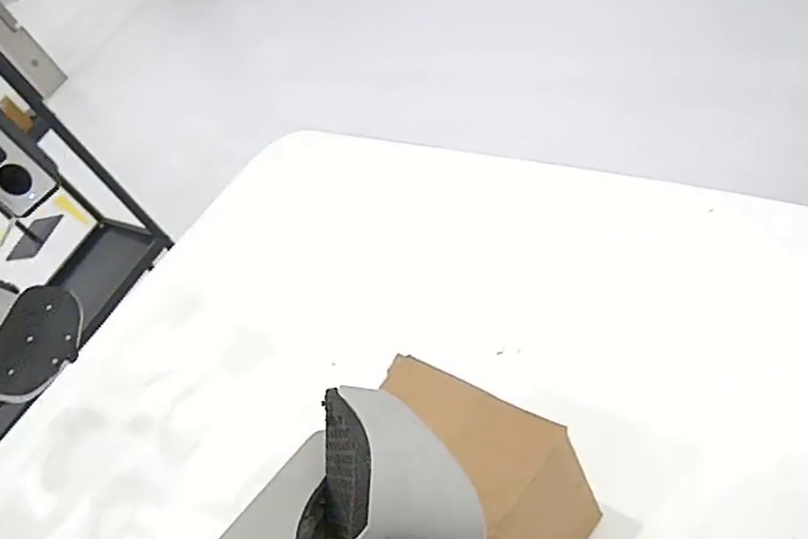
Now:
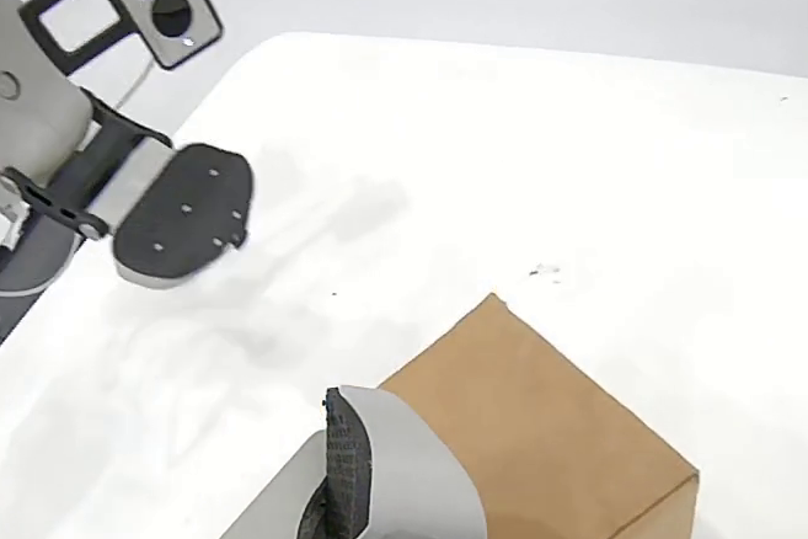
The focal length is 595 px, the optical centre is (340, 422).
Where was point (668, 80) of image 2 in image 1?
[613, 185]
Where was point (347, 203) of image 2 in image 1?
[341, 282]
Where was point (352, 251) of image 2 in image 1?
[344, 325]
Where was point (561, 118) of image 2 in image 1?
[524, 215]
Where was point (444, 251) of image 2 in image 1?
[421, 328]
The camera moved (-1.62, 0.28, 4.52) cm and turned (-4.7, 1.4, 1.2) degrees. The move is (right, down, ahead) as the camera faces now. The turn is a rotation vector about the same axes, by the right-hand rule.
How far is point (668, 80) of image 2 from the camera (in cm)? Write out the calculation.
Same point in image 1: (613, 185)
Lens distortion: too large to triangulate
Depth by eye ≈ 27.9 cm
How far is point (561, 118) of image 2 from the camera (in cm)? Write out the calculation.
Same point in image 1: (524, 215)
Lens distortion: too large to triangulate
Depth by eye ≈ 30.3 cm
